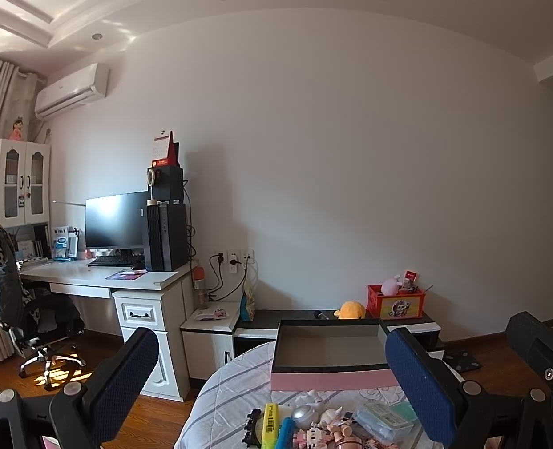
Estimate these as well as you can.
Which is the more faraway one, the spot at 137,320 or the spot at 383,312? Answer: the spot at 383,312
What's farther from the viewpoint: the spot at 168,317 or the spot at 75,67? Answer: the spot at 75,67
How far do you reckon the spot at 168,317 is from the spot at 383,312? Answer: 3.9 feet
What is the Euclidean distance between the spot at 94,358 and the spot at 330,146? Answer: 7.4 feet
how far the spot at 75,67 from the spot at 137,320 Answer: 7.8 feet
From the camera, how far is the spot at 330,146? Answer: 5.4 feet
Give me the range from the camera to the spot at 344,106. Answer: 5.4 feet
